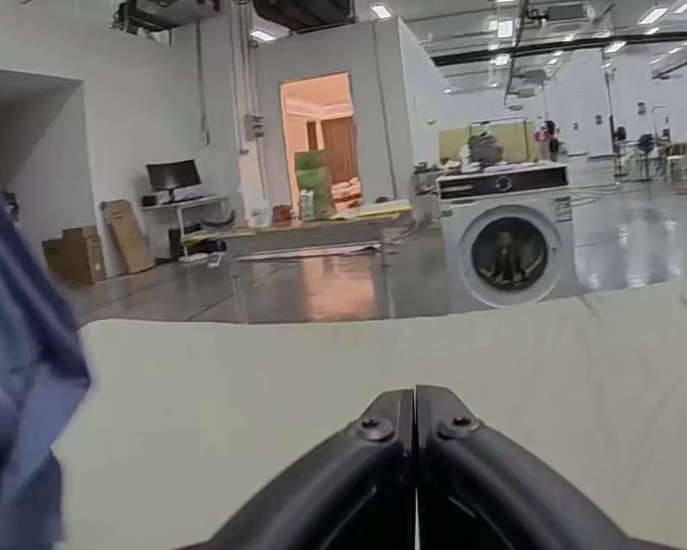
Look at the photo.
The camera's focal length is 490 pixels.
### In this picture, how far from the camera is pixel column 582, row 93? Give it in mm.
6980 millimeters

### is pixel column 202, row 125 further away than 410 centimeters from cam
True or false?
true

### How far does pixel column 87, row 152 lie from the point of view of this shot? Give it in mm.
5187 millimeters

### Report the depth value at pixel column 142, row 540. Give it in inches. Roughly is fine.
20 inches

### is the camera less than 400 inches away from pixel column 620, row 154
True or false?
true

